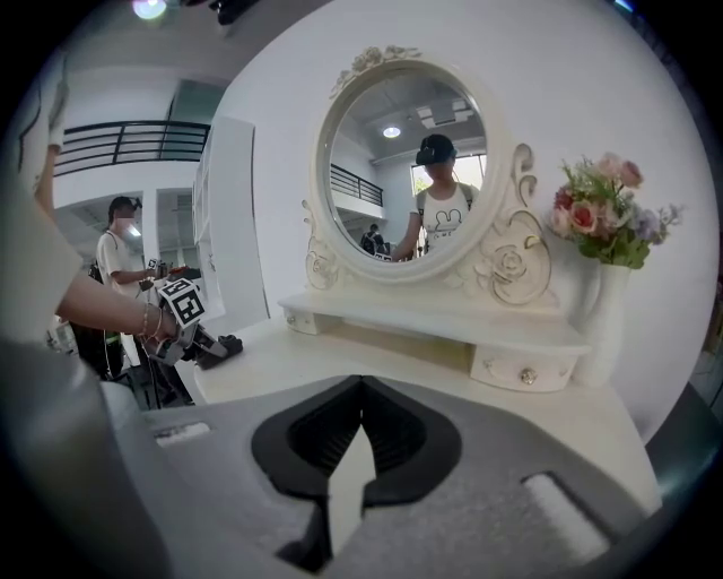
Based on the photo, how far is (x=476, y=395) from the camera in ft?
0.693

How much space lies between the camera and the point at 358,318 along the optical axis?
0.358 m

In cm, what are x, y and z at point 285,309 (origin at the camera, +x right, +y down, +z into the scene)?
(-24.8, 6.3, 51.9)

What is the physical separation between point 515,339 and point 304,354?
41.1 centimetres

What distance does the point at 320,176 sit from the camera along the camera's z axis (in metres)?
0.483

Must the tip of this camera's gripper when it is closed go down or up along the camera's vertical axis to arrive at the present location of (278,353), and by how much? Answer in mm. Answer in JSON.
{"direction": "down", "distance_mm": 106}

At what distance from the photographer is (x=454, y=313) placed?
1.043 ft

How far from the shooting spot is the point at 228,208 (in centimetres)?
74.1

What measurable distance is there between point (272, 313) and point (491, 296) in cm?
104.4

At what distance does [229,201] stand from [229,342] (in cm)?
82.5

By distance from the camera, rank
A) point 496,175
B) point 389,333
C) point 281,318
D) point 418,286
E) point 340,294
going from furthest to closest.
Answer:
point 281,318
point 340,294
point 389,333
point 418,286
point 496,175

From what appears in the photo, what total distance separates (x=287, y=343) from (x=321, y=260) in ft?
0.886

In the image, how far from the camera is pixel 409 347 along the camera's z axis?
0.372 metres

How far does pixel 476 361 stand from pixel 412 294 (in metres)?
0.201

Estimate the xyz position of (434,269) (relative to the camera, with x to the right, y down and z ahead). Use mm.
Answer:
(152, -42, 344)

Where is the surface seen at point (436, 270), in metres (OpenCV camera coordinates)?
(0.156, -0.039, 0.341)

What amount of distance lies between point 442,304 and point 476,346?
13.4 centimetres

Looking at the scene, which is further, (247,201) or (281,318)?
(247,201)

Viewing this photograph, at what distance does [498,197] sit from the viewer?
0.240 m

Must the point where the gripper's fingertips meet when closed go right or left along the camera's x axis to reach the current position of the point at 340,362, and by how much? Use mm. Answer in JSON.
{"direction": "left", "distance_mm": 39}

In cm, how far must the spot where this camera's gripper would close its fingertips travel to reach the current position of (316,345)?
34.0

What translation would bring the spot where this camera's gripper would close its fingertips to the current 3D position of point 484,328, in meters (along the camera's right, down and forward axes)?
(0.207, 0.011, 0.137)

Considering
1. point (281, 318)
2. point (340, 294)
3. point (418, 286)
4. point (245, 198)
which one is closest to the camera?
point (418, 286)

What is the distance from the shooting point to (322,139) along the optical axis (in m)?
0.441

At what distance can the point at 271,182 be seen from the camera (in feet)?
2.274

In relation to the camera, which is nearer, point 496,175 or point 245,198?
point 496,175

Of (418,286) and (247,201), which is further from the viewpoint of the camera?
(247,201)
